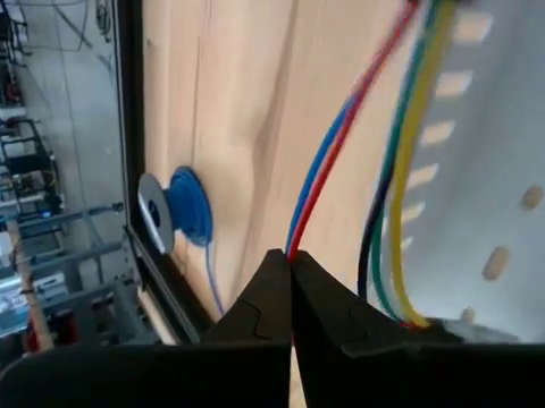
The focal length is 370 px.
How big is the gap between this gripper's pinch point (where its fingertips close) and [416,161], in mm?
67

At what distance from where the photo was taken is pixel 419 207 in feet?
0.467

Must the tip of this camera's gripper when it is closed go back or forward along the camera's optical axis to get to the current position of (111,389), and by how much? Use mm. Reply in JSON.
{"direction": "back", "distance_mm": 75}

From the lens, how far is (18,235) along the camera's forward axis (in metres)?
2.783

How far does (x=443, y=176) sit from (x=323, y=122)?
61 millimetres

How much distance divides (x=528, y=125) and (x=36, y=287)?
10.695ft

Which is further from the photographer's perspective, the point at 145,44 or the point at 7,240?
the point at 7,240

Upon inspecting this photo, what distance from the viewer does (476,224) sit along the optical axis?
0.414ft

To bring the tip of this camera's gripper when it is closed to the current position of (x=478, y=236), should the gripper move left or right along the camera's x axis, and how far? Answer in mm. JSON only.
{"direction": "right", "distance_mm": 64}

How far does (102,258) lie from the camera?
3176 millimetres

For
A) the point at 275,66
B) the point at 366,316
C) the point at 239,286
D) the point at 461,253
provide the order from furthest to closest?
the point at 239,286 → the point at 275,66 → the point at 461,253 → the point at 366,316

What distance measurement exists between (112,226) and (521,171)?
370.8 centimetres

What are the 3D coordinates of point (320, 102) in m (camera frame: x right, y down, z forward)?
(0.022, -0.046, 0.169)

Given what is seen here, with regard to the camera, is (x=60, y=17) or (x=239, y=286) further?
(x=60, y=17)

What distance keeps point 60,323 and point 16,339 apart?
0.735 metres

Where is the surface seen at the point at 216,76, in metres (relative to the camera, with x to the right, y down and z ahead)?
(-0.036, -0.082, 0.234)

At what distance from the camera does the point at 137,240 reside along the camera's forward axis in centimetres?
41.4

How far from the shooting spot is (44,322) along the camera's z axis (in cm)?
245.8

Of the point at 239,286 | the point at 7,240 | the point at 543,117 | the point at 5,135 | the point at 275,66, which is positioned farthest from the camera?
the point at 5,135

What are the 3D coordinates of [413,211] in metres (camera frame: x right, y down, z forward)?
(0.055, 0.003, 0.145)

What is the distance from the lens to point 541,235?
112 millimetres

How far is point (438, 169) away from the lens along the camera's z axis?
0.435 ft

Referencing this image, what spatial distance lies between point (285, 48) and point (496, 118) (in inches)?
4.04

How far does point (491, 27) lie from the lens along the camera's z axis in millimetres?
109

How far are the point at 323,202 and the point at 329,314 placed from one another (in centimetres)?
11.8

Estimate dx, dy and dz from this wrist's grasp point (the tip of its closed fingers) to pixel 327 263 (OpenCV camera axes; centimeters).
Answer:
(2.3, 1.1, 8.3)
